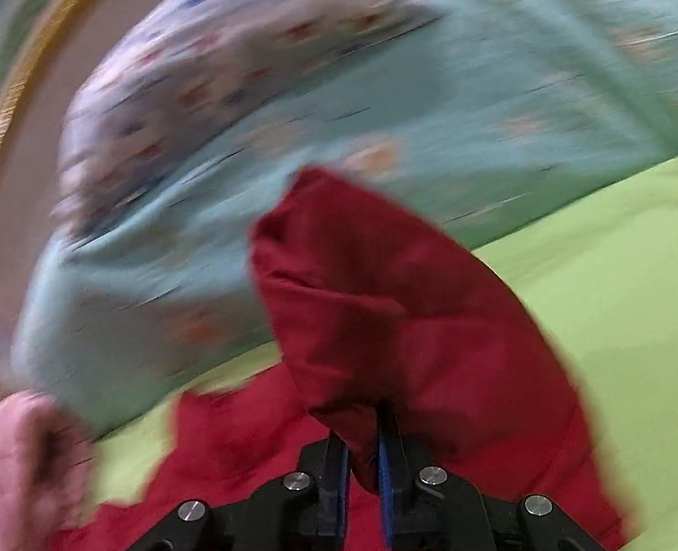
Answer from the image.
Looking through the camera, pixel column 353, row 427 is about 8.9 cm away.
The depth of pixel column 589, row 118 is 29.3 cm.
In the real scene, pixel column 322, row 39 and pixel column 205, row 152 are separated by 19.5 cm, point to point.
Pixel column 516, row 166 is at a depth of 33.1 cm.
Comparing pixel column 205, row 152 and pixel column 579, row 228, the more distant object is pixel column 205, row 152.
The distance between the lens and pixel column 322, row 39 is 31.7 cm.
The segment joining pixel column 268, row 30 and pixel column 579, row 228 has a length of 39.3 cm.
